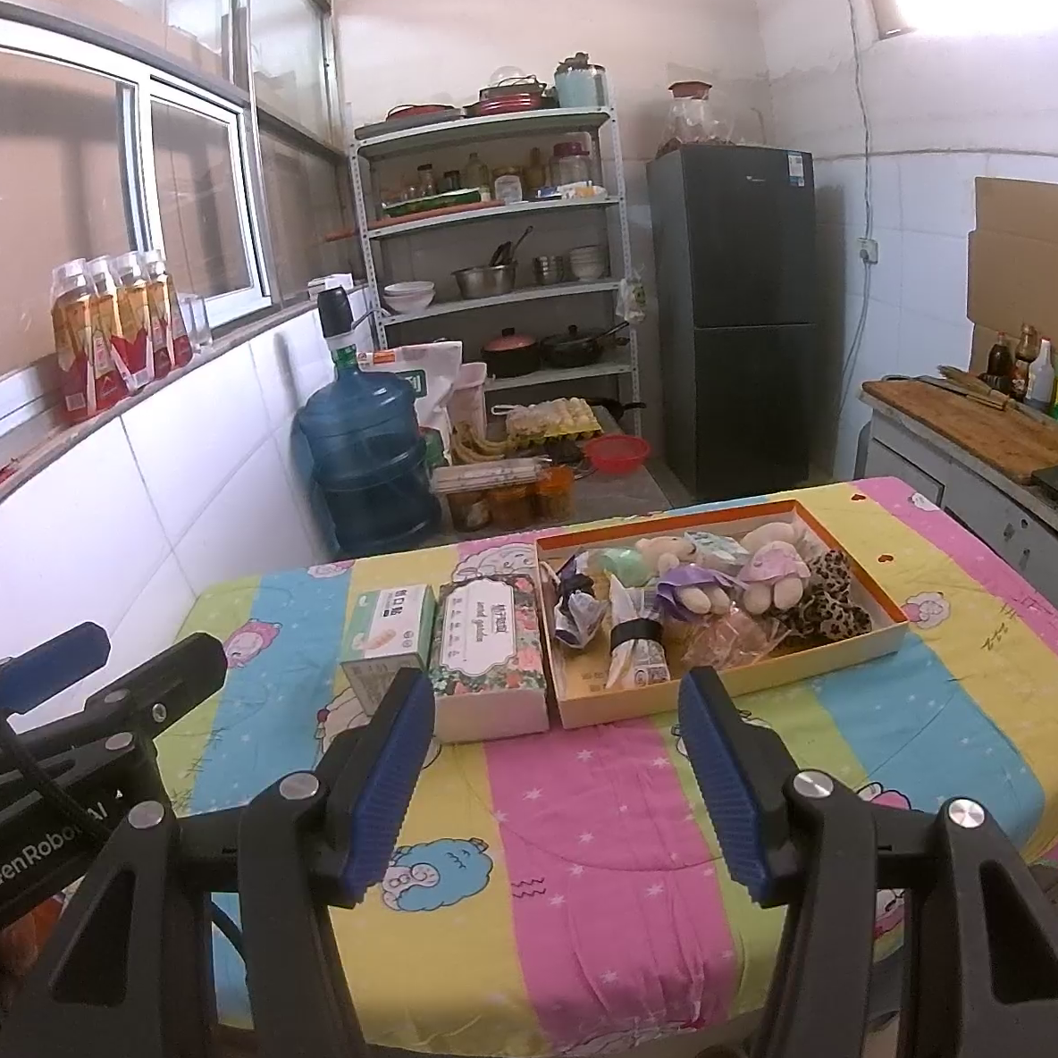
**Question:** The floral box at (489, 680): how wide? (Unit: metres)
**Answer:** 0.084 metres

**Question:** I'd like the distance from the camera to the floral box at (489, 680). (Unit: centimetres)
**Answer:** 37.3 centimetres

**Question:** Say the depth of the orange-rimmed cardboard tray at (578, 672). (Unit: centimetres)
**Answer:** 44.4 centimetres

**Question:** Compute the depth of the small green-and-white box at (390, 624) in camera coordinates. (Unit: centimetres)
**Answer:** 42.2 centimetres

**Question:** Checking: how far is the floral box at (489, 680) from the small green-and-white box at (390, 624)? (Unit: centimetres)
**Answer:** 10.4 centimetres

